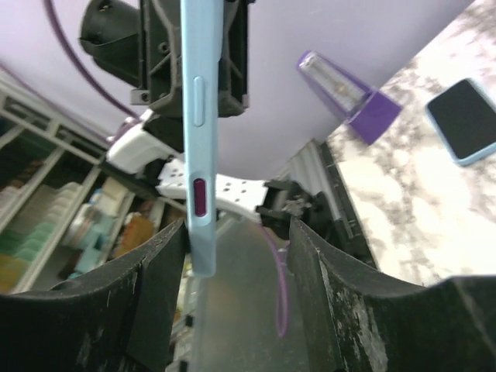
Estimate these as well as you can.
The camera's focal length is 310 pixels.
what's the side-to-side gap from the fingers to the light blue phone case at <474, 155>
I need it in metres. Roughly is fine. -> right 0.30 metres
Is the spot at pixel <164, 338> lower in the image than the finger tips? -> yes
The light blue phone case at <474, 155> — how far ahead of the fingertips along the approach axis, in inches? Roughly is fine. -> 8 inches
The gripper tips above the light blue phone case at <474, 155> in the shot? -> no
